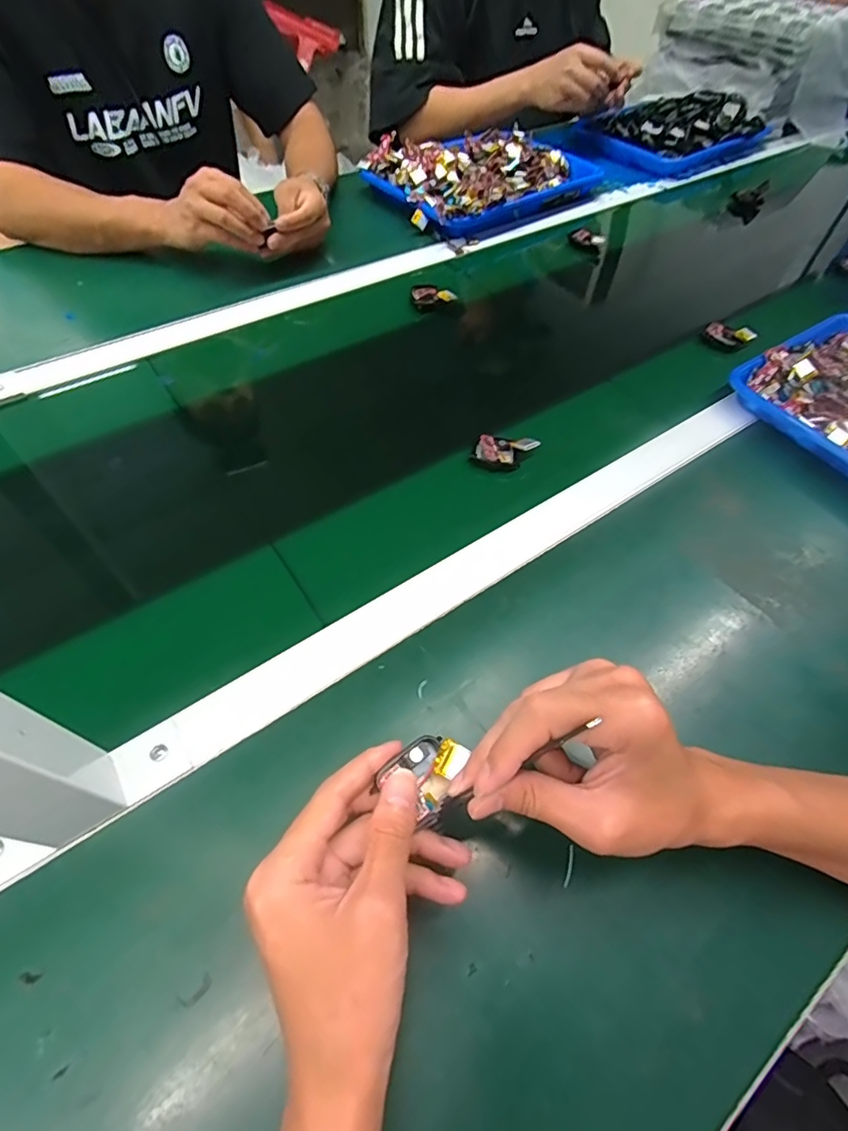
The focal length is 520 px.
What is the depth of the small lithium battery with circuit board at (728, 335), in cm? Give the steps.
Edge pixels: (702, 331), (753, 341)
True size ≈ 6.3 cm
Size in pixels = √((753 - 702)² + (341 - 331)²) = 52 px
Depth = focal length · true size / size in pixels = 520 · 6.3 / 52 = 63.0 cm
